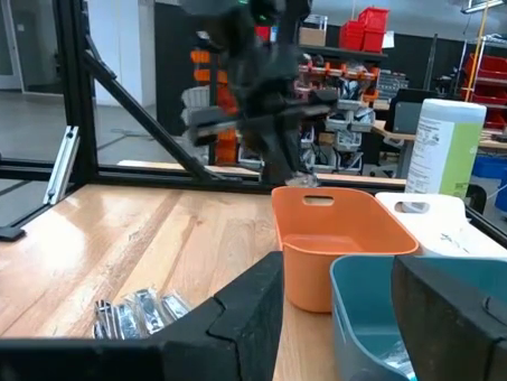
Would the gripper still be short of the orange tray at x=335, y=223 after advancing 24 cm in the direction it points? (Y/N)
Y.
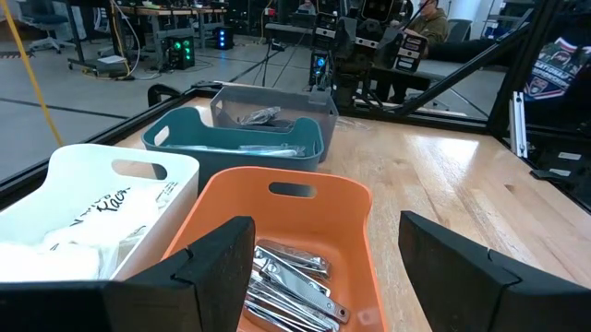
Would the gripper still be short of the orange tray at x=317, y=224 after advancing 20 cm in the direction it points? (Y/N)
N.
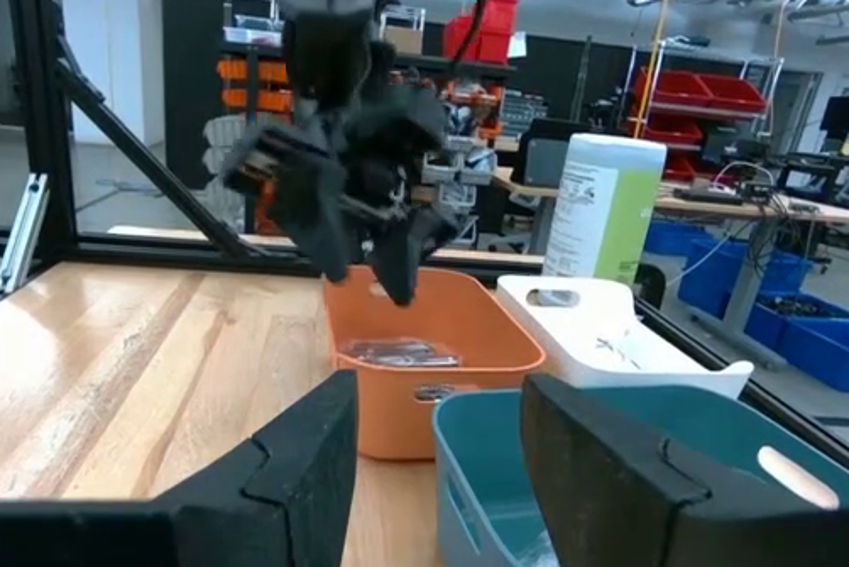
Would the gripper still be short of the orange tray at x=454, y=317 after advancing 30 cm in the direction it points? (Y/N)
Y.
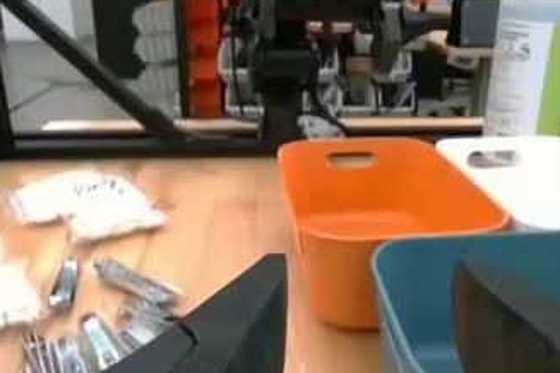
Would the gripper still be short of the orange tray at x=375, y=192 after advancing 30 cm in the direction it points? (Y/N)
Y.
